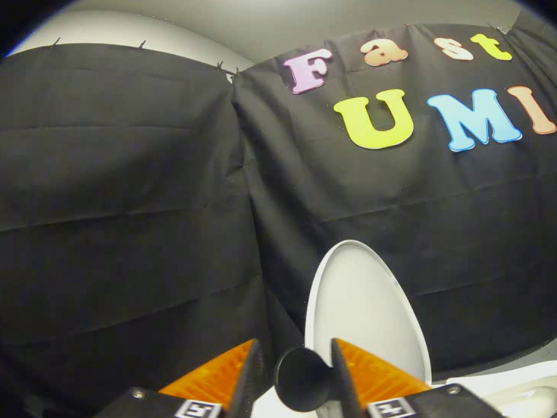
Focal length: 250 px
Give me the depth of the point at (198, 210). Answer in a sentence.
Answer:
The camera is separated from the point at (198, 210) by 97.8 cm.
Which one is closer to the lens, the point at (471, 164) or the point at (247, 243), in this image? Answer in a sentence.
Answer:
Measured from the camera, the closer of the point at (471, 164) and the point at (247, 243) is the point at (471, 164).
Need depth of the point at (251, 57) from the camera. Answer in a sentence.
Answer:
Seen from the camera, the point at (251, 57) lies at a depth of 251.3 cm.
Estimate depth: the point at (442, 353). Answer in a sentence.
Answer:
The distance from the camera to the point at (442, 353) comes out to 71.4 cm.
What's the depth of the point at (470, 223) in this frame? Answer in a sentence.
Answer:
The point at (470, 223) appears at a camera distance of 75.7 cm.
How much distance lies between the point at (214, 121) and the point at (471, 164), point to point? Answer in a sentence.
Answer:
The distance separating the point at (214, 121) and the point at (471, 164) is roughly 119.2 cm.
